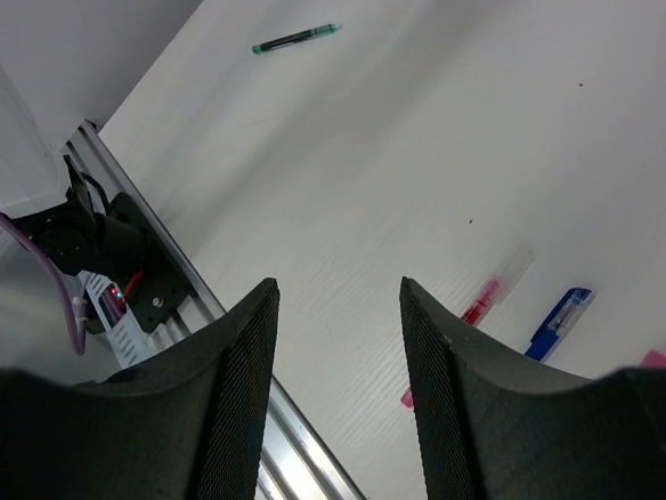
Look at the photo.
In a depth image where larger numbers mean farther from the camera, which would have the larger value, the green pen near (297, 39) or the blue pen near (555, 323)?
The green pen.

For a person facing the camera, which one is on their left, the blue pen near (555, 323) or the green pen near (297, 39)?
The blue pen.

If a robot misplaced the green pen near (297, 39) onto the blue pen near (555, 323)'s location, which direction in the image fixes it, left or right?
Left.

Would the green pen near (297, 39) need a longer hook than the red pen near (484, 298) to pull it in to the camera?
Yes.

